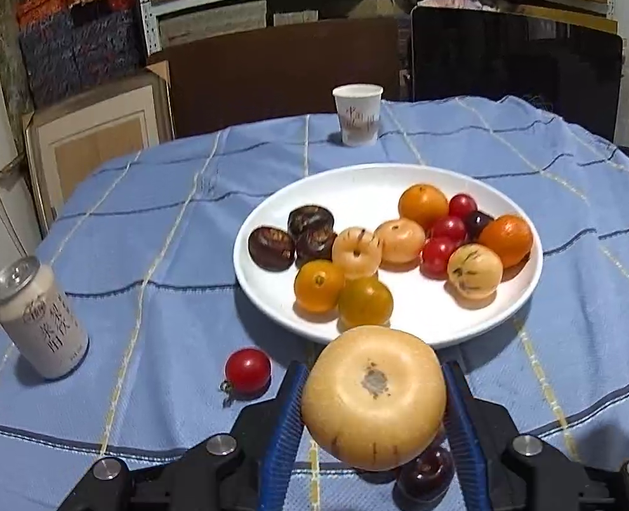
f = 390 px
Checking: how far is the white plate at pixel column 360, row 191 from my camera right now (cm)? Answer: around 41.0 cm
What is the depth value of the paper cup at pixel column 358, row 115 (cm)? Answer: around 52.9 cm
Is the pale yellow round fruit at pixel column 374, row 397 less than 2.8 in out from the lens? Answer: no
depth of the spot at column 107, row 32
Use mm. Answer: around 1160 mm
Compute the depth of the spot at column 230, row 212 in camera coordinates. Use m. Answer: around 0.440 m
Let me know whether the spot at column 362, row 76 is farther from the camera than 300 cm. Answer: no
